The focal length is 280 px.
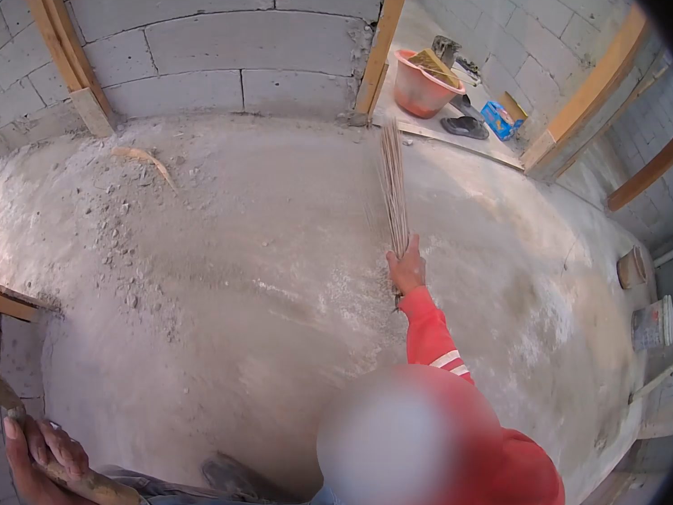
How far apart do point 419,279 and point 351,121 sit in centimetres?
61.1

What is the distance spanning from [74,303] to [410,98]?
4.240ft

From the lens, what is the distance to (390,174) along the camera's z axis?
2.197 ft

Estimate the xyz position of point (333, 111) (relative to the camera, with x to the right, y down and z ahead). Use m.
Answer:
(0.001, -0.469, 0.835)

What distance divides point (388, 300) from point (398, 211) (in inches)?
8.70

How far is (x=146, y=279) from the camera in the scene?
1.878 ft

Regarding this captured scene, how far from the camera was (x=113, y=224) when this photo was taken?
0.603 meters

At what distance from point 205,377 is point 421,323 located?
1.562ft

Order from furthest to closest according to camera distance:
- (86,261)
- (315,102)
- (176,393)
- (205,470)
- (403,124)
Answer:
(403,124)
(315,102)
(86,261)
(176,393)
(205,470)

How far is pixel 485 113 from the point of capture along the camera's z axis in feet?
3.514

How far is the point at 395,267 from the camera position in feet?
1.804

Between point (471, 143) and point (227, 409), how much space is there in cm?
122.4

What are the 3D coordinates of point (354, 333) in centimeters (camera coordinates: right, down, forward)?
(4.6, 19.0, 63.8)

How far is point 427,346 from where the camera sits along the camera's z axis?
0.446 meters

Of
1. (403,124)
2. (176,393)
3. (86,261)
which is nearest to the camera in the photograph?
(176,393)

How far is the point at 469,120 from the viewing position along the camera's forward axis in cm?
103.2

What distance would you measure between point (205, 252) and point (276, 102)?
1.744ft

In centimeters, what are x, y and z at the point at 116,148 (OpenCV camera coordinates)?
(-76.1, -38.6, 69.9)

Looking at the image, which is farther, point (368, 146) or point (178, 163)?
point (368, 146)

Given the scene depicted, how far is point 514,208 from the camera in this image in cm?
91.8

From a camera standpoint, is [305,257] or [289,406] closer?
[289,406]

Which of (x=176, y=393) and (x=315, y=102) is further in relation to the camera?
(x=315, y=102)

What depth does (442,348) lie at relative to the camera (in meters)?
0.449
